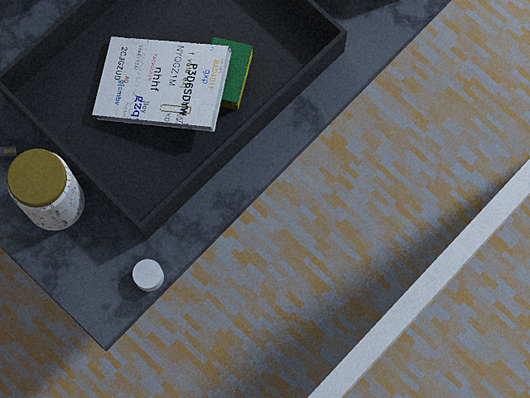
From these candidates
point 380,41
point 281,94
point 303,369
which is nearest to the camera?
point 281,94

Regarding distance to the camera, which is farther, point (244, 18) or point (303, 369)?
point (303, 369)

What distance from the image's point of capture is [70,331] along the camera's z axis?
87.05 inches

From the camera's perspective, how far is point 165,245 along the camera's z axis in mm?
1556

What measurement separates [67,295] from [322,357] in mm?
785

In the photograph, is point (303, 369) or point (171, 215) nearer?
point (171, 215)

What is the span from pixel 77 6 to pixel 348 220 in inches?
34.75

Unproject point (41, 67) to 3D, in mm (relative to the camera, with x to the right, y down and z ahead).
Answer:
(-325, -191, 1617)

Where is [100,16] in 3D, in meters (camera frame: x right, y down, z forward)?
(-0.243, -0.269, 1.638)

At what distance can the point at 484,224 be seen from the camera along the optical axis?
97.2 centimetres

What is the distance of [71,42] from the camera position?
162.8 centimetres

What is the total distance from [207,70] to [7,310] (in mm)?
891

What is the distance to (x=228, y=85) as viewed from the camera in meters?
1.58

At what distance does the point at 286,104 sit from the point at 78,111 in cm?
30.0

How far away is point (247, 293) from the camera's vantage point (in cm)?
222.9

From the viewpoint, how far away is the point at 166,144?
5.214 feet

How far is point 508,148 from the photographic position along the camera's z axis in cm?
230.2
